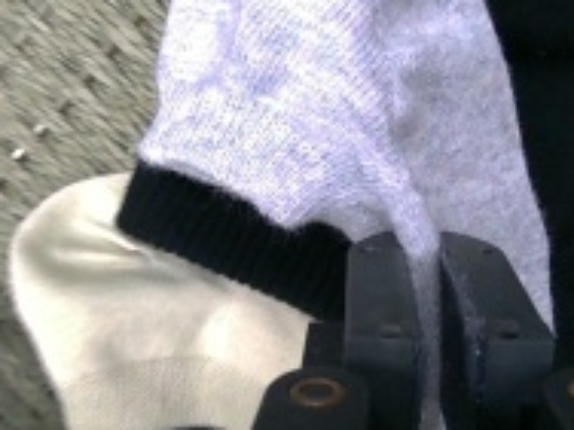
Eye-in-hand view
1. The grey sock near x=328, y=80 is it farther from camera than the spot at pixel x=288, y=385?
Yep.
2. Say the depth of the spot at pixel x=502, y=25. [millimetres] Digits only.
152
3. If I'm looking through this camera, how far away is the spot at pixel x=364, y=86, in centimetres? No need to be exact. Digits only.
10
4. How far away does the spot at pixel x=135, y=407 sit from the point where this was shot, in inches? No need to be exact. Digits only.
6
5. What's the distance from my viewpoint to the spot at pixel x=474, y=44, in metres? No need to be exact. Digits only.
0.12
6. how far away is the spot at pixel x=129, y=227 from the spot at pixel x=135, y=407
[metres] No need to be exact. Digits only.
0.04
